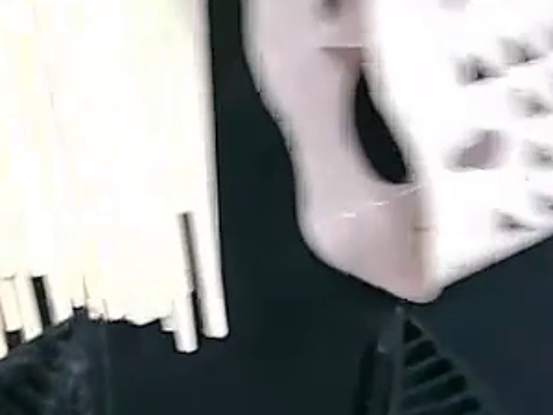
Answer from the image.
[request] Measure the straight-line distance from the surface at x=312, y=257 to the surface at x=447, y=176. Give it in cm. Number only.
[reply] 7.9
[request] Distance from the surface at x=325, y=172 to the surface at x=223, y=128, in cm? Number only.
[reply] 4.2
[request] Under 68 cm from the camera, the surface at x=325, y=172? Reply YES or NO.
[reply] YES
